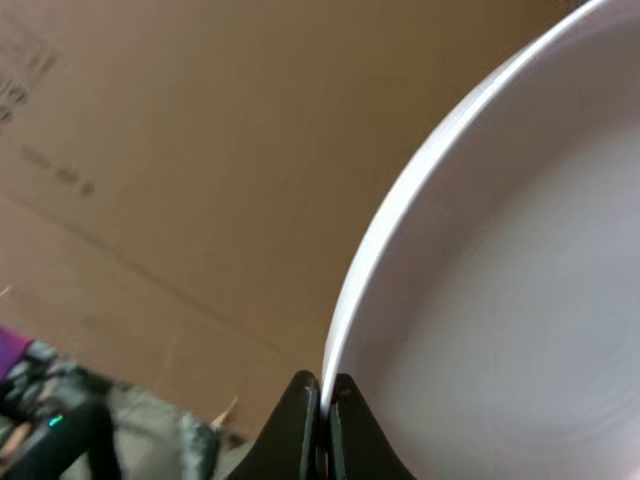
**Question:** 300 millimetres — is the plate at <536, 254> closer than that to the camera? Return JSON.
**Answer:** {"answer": true}

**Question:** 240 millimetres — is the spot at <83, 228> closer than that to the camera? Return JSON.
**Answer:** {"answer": false}

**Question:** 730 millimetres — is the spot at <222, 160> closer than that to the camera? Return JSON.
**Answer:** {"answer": true}

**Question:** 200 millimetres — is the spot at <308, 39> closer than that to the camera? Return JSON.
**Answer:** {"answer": false}

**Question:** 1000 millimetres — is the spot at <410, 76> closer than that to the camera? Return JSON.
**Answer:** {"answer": true}

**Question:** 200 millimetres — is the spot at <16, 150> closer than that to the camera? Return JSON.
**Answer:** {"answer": false}

